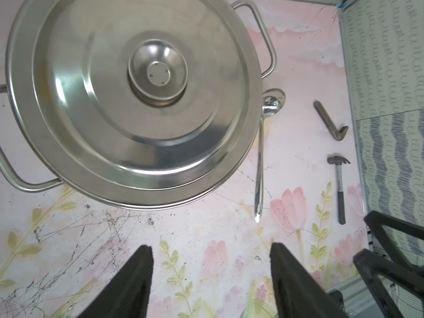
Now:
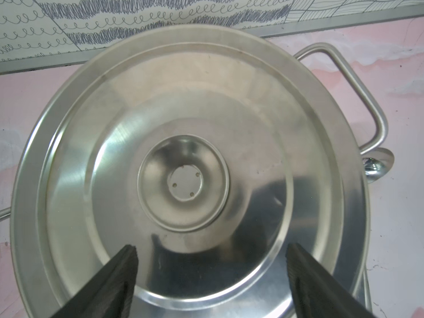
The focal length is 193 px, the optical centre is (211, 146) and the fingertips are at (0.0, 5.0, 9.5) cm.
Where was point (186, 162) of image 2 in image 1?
[159, 61]
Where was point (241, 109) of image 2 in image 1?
[195, 32]
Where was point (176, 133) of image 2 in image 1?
[154, 38]
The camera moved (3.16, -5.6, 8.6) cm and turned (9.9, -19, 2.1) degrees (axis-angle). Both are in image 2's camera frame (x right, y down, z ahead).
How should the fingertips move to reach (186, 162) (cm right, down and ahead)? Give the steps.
Match in image 1: (159, 61)
Lens distortion: small, but non-square pixels can throw off triangulation
Depth ≈ 13.4 cm
Right of the camera = (x - centre x) · depth / focal length = (186 - 211) · 13.4 / 193 = -1.7 cm
Down from the camera = (y - centre y) · depth / focal length = (162 - 146) · 13.4 / 193 = 1.1 cm
From the fingertips = (right, down, depth) - fingertips = (-1.7, 1.1, 13.4) - (0.0, 5.0, 9.5) = (-1.7, -3.9, 3.9) cm
Would the fingertips close on that exact spot? no
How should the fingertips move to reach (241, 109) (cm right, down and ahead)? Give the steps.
Match in image 1: (195, 32)
Lens distortion: small, but non-square pixels can throw off triangulation
Depth ≈ 14.4 cm
Right of the camera ≈ 2.2 cm
Down from the camera ≈ -2.6 cm
From the fingertips = (right, down, depth) - fingertips = (2.2, -2.6, 14.4) - (0.0, 5.0, 9.5) = (2.2, -7.6, 4.9) cm
Would the fingertips close on that exact spot? no
